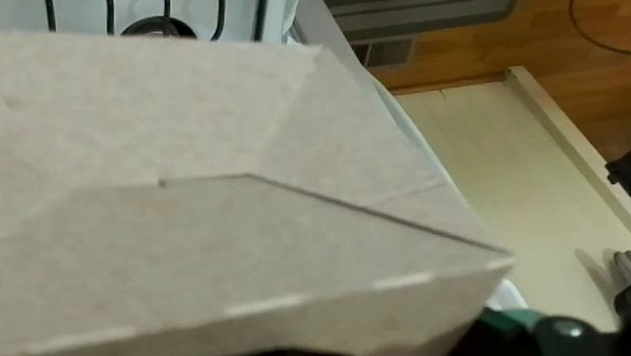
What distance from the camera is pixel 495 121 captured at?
88.27 inches

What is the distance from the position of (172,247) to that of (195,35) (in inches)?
26.73

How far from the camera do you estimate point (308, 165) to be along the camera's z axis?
13.7cm

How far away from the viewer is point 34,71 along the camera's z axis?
0.445 ft

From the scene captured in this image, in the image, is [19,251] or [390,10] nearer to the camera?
[19,251]

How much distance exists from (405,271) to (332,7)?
1.87 m

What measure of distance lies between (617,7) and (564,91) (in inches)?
13.11

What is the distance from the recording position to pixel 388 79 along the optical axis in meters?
2.22

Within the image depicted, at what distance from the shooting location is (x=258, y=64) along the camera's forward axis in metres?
0.16

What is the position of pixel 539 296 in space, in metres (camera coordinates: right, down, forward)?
(0.566, 0.303, 1.789)

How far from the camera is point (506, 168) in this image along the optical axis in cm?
210.4

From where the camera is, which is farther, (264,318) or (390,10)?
(390,10)

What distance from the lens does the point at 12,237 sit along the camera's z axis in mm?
101

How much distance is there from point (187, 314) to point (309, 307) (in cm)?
2.1

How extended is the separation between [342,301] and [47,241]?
0.05 metres

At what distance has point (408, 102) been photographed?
88.17 inches

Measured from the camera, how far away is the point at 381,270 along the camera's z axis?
0.391 ft

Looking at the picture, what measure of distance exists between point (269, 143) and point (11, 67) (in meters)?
0.05

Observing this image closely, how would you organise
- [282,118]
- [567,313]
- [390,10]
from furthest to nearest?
[390,10]
[567,313]
[282,118]

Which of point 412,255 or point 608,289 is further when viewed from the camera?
point 608,289

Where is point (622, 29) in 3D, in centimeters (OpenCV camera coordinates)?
(103.0, -49.6, 247.0)

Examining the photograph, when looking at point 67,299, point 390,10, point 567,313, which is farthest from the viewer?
point 390,10

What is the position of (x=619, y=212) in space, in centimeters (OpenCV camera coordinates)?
(85.8, 10.2, 203.7)
